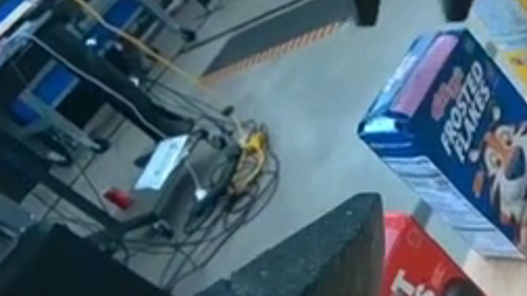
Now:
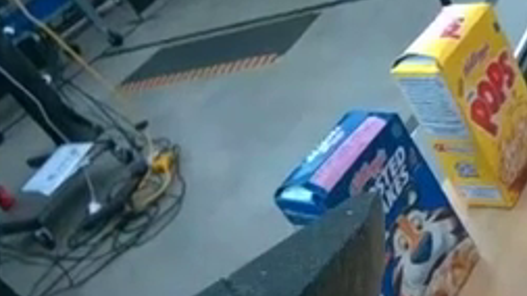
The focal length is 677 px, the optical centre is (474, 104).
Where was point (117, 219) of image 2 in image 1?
[223, 202]
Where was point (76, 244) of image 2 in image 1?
[191, 230]
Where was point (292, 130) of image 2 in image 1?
[369, 91]
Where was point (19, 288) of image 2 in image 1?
[150, 276]
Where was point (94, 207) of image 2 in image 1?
[201, 194]
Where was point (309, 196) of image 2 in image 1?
[391, 125]
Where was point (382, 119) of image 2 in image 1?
[452, 37]
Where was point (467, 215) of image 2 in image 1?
out of view
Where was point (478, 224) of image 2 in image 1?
out of view
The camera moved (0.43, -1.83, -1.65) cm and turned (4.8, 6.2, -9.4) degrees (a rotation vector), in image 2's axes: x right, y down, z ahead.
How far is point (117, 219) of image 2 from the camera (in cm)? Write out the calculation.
In image 1: (223, 202)
Lens distortion: small
Without the rotation = (223, 202) rotated by (-4.8, -6.2, 9.4) degrees = (113, 215)
Shift in x = 113 - 117 = -4 px, too small to triangulate
Depth ~ 270.2 cm
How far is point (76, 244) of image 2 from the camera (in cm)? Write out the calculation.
In image 1: (191, 230)
Lens distortion: small
Without the rotation = (191, 230) rotated by (-4.8, -6.2, 9.4) degrees = (72, 240)
Shift in x = 72 - 76 = -4 px, too small to triangulate
Depth ~ 265.9 cm
